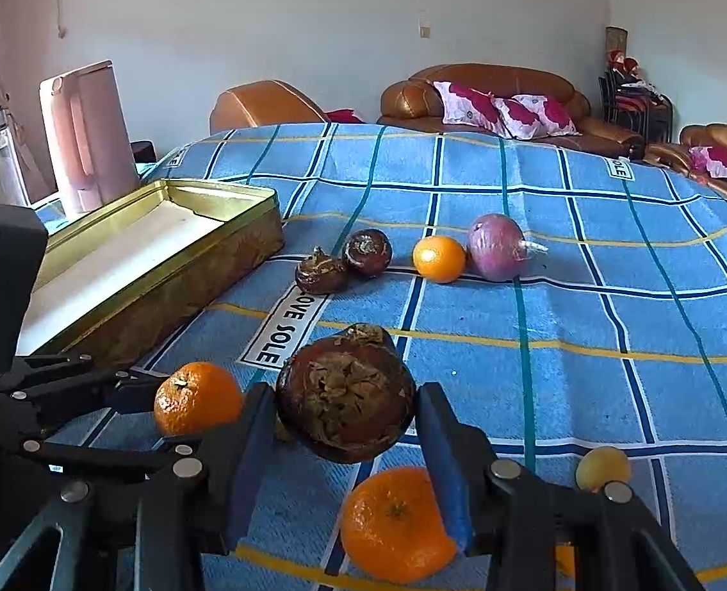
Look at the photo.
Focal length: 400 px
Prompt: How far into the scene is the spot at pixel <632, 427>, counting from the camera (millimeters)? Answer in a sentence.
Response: The range from the camera to the spot at pixel <632, 427> is 175 mm.

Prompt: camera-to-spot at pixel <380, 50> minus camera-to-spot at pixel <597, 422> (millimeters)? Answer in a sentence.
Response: The spot at pixel <380, 50> sits deeper in the scene than the spot at pixel <597, 422>, by 2244 mm.

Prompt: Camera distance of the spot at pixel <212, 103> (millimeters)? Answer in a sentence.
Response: The z-distance from the camera to the spot at pixel <212, 103> is 2214 mm.

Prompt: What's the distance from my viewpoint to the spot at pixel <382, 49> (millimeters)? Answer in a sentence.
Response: The distance between the lens and the spot at pixel <382, 49> is 2421 mm.

